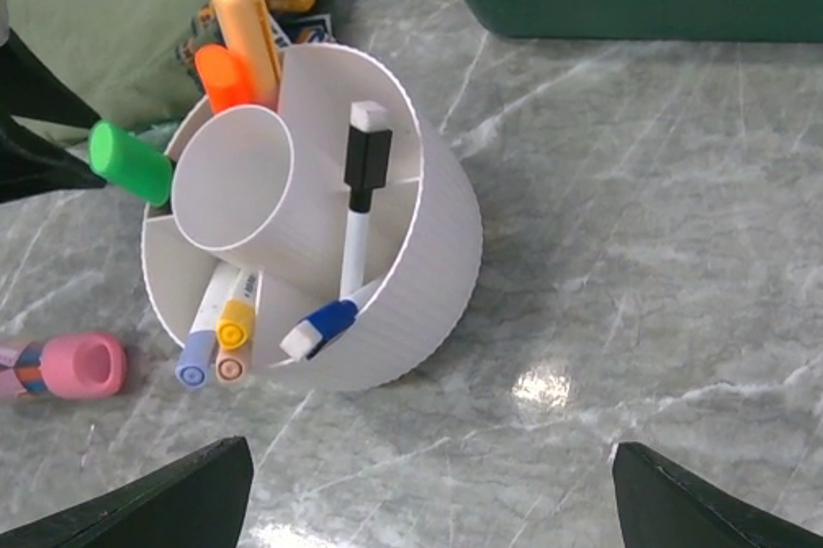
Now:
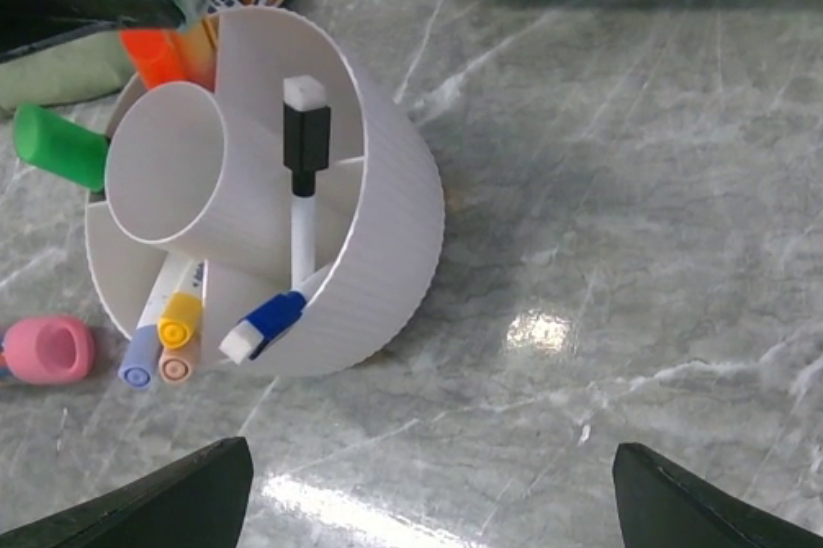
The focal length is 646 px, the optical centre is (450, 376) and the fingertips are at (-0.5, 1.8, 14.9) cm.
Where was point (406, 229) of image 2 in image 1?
[451, 249]
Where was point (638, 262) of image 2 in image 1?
[666, 289]
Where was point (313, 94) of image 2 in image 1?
[378, 117]
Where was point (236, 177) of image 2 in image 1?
[299, 191]
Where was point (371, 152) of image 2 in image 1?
[425, 173]
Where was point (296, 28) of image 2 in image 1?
[357, 63]
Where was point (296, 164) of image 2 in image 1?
[358, 181]
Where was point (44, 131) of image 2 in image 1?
[119, 146]
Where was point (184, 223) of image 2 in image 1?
[247, 231]
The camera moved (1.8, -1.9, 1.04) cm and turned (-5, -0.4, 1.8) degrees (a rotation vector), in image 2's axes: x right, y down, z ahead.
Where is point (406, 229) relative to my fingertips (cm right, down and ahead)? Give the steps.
Same point in image 1: (451, 249)
Lens distortion: small
With the camera's turn undone = (451, 249) rotated by (5, 0.4, -1.8) degrees = (451, 189)
Disparity in x = 451 - 406 = 45 px
Pixels from centre = 451 - 450 = 1 px
Depth = (focal length * move right - pixels from centre * move ahead) / disparity = (646 * 1.8 - 1 * 1.04) / 45 = (1162.8 - 1.04) / 45 = 1161.76 / 45 = 25.8 cm
Right of the camera = (x - centre x) * depth / focal length = (406 - 450) * 25.8 / 646 = -1.8 cm
Down from the camera = (y - centre y) * depth / focal length = (229 - 376) * 25.8 / 646 = -5.9 cm
Offset = (right, down, depth) - fingertips = (-1.8, -5.9, 25.8) - (-0.5, 1.8, 14.9) = (-1.3, -7.7, 10.9) cm
Between the fingers? no
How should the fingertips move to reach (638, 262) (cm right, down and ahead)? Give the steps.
Same point in image 1: (666, 289)
Lens distortion: small
With the camera's turn undone = (666, 289) rotated by (5, 0.4, -1.8) degrees = (671, 224)
Disparity in y = 224 - 262 = -38 px
Pixels from centre = 224 - 376 = -152 px
Depth = (focal length * move down - pixels from centre * move ahead) / disparity = (646 * (-1.9) - (-152) * 1.04) / (-38) = (-1227.4 - (-158.08)) / (-38) = -1069.32 / (-38) = 28.1 cm
Right of the camera = (x - centre x) * depth / focal length = (638 - 450) * 28.1 / 646 = 8.2 cm
Down from the camera = (y - centre y) * depth / focal length = (262 - 376) * 28.1 / 646 = -5.0 cm
Offset = (right, down, depth) - fingertips = (8.2, -5.0, 28.1) - (-0.5, 1.8, 14.9) = (8.7, -6.8, 13.2) cm
Between the fingers? no
